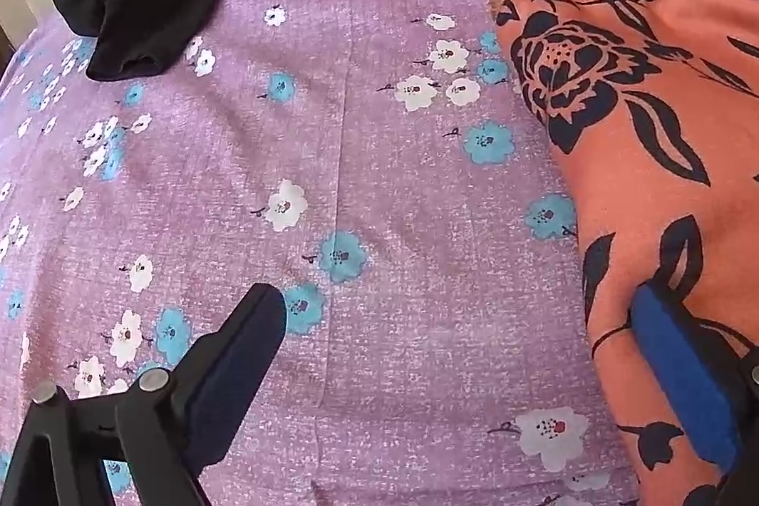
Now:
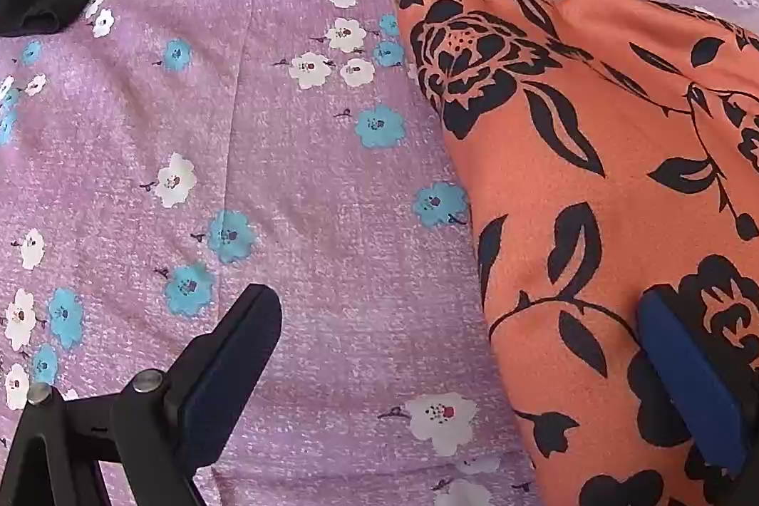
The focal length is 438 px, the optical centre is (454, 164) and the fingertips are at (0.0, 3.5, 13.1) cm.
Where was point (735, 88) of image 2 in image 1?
out of view
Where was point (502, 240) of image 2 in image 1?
[610, 255]
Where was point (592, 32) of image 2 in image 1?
[689, 29]
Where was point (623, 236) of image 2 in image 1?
[729, 244]
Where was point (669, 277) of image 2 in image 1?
out of view
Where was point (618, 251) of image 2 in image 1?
[724, 260]
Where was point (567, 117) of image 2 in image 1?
[669, 125]
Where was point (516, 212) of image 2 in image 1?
[622, 226]
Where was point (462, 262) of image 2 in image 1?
[577, 274]
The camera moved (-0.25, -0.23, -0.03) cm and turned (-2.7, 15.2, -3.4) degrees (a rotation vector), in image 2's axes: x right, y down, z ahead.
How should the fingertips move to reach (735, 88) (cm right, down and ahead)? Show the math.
In image 1: out of view, so can't triangulate
Estimated depth ≈ 18.6 cm
Right of the camera ≈ 14.2 cm
Down from the camera ≈ -3.9 cm
From the fingertips = (right, down, depth) - fingertips = (14.2, -3.9, 18.6) - (0.0, 3.5, 13.1) = (14.2, -7.4, 5.5) cm
Would closing now pinch that exact spot? no
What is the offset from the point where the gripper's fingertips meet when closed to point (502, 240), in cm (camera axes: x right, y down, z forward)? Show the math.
In image 1: (610, 255)
Lens distortion: too large to triangulate
Estimated depth ≈ 12.1 cm
Right of the camera = (x - centre x) · depth / focal length = (502 - 454) · 12.1 / 438 = 1.3 cm
Down from the camera = (y - centre y) · depth / focal length = (240 - 164) · 12.1 / 438 = 2.1 cm
From the fingertips = (right, down, depth) - fingertips = (1.3, 2.1, 12.1) - (0.0, 3.5, 13.1) = (1.3, -1.4, -1.0) cm
Would closing now pinch that exact spot? maybe
